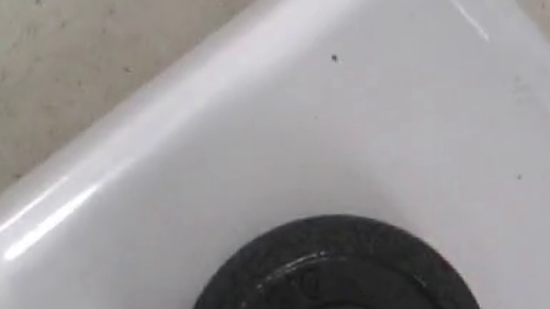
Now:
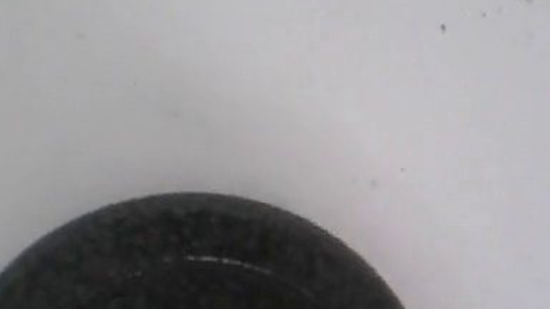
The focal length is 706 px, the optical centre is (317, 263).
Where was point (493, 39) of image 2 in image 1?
[547, 191]
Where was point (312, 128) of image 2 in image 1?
[431, 207]
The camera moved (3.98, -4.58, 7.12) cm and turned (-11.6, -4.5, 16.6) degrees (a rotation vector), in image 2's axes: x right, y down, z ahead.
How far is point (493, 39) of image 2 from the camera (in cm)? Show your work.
In image 1: (547, 191)
Lens distortion: small
With the camera's turn undone = (547, 191) rotated by (11.6, 4.5, -16.6) degrees = (569, -39)
Parallax in y = -39 - 39 = -78 px
Pixels from centre = -39 - 263 = -302 px
Depth = (focal length · move down - pixels from centre · move ahead) / parallax = (706 · (-4.58) - (-302) · 7.12) / (-78) = (-3233.48 - (-2150.24)) / (-78) = -1083.24 / (-78) = 13.9 cm
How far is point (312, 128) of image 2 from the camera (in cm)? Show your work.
In image 1: (431, 207)
Lens distortion: small
With the camera's turn undone = (431, 207) rotated by (11.6, 4.5, -16.6) degrees = (451, 18)
Parallax in x = 451 - 312 = 139 px
Pixels from centre = 451 - 317 = 134 px
Depth = (focal length · move right - pixels from centre · move ahead) / parallax = (706 · 3.98 - 134 · 7.12) / 139 = (2809.88 - 954.08) / 139 = 1855.8 / 139 = 13.4 cm
